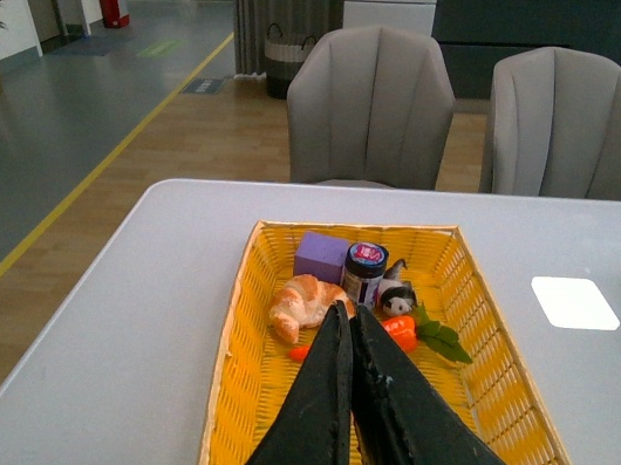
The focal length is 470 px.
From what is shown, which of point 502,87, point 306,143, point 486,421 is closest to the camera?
point 486,421

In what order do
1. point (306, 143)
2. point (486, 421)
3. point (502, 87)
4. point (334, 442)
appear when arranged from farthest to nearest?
point (306, 143)
point (502, 87)
point (486, 421)
point (334, 442)

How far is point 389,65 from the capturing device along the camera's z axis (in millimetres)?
1154

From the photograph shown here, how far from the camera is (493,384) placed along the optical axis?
1.516 feet

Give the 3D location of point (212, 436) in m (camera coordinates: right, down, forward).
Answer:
(-0.077, 0.159, 0.366)

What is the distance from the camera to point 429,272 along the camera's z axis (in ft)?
2.107

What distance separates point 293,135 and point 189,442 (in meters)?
0.924

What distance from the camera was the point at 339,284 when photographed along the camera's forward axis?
22.28 inches

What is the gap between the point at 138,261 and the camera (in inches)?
26.84

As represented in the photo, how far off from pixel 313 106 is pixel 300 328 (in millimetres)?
784

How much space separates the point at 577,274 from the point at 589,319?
0.097m

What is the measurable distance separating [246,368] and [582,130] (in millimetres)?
1049

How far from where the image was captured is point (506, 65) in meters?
1.082

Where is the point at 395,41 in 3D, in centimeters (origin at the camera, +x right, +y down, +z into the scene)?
(20.8, -46.9, 113.7)

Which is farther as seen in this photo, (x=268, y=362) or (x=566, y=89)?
(x=566, y=89)

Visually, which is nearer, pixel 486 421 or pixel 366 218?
pixel 486 421

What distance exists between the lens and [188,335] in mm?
557

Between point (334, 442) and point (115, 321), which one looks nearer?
point (334, 442)

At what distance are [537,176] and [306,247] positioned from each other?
2.721ft

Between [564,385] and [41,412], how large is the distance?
0.545 meters

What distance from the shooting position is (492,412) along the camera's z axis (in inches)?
17.68

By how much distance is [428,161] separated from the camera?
119.3cm

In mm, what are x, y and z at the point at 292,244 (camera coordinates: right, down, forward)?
(-25, 16, 639)
